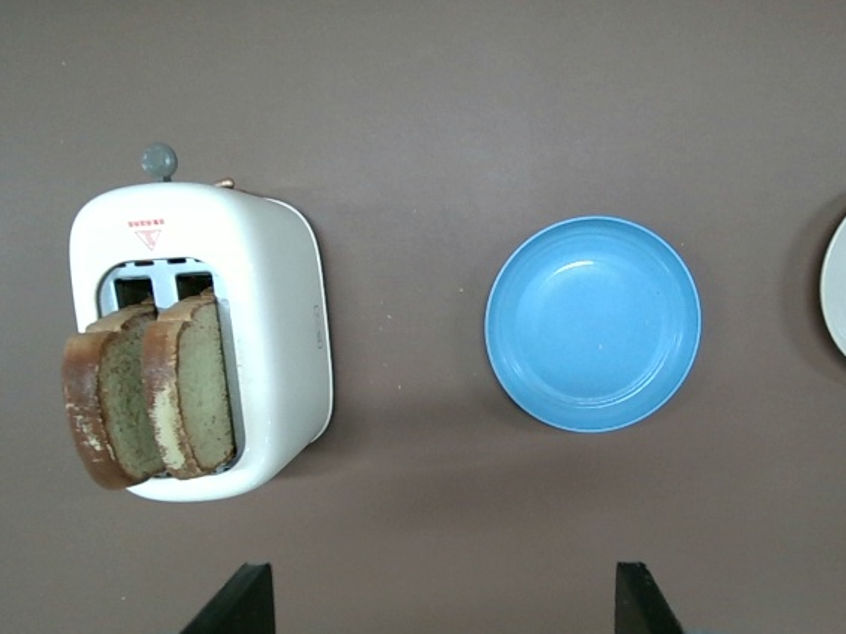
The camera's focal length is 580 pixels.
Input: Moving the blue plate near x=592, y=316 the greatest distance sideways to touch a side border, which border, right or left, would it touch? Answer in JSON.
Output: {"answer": "left"}
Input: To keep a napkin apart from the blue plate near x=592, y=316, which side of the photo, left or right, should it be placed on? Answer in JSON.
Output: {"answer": "left"}
